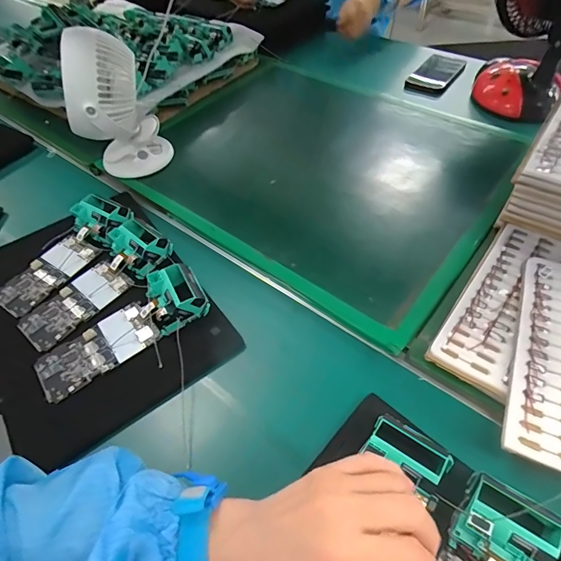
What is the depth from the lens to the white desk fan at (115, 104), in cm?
57.3
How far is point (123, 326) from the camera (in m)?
0.44
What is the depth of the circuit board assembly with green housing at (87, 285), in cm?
50.6
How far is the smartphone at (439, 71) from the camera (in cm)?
83.9
